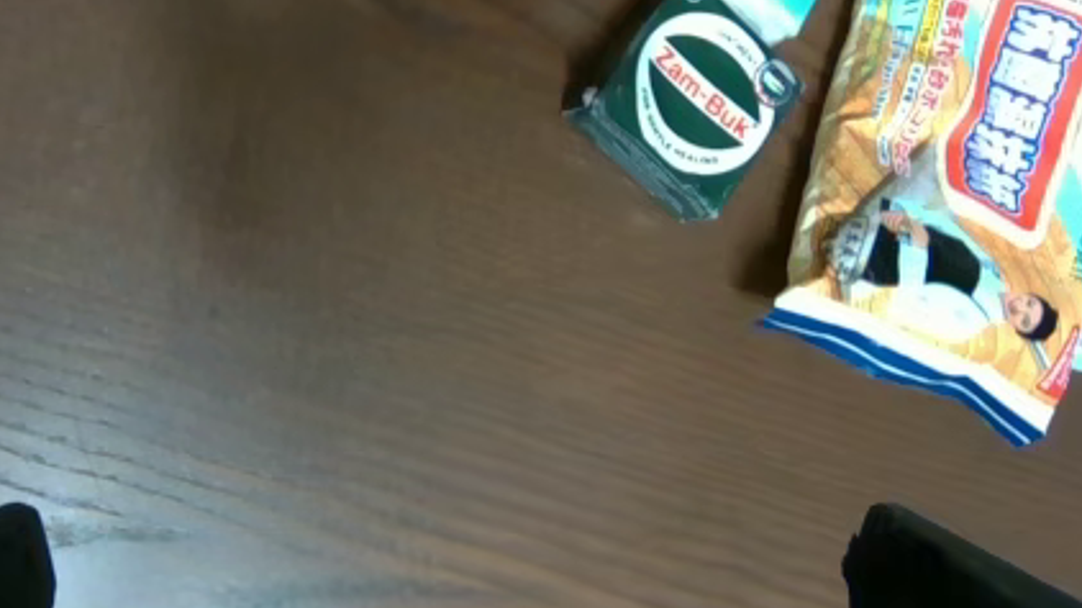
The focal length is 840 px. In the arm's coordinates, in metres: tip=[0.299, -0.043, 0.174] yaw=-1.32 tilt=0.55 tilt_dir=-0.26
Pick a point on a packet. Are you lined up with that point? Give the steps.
Packet: at (985, 88)
Where the gripper would land: (273, 371)
Offset right in the picture ≈ 0.246 m
Offset up in the picture ≈ 0.101 m
Picture right, in the arm's axes = (cos(yaw), sin(yaw)) = (cos(-1.32), sin(-1.32)) = (0.248, -0.969)
Picture up, in the arm's axes = (-sin(yaw), cos(yaw)) = (0.969, 0.248)
Move = offset right · picture right + offset up · picture up = 0.246 · (0.248, -0.969) + 0.101 · (0.969, 0.248) = (0.159, -0.213) m
Target = tip + move = (0.299, -0.043) + (0.159, -0.213) = (0.458, -0.256) m
Distance to move = √(0.159² + (-0.213)²) = 0.266 m
Lined up (within 0.02 m)? 0.266 ≥ 0.02, so no
